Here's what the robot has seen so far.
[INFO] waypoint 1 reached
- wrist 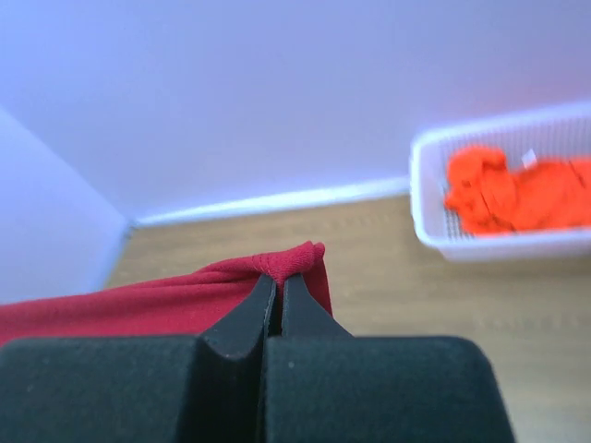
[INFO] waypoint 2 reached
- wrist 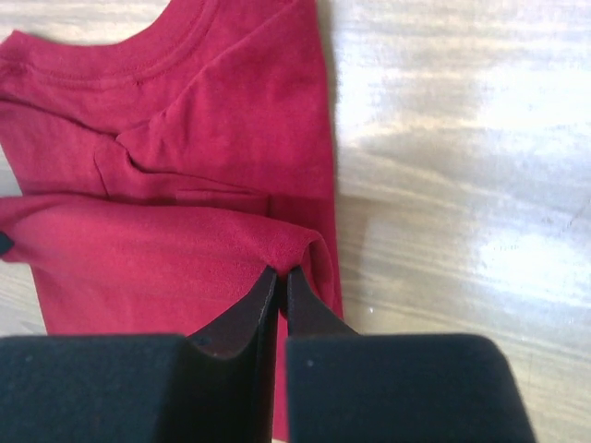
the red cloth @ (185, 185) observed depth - 0.211 meters
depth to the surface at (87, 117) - 0.225 meters
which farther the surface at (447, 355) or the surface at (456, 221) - the surface at (456, 221)
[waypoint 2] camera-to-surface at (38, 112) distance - 0.238 meters
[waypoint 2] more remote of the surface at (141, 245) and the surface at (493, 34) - the surface at (141, 245)
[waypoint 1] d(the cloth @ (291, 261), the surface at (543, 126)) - 0.683 meters
